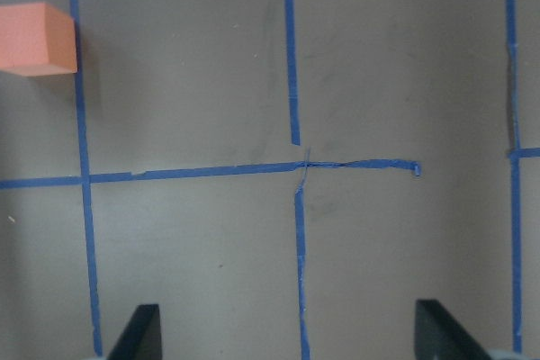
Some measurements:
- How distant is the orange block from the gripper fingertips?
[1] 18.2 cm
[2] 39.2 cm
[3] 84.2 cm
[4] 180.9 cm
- 2
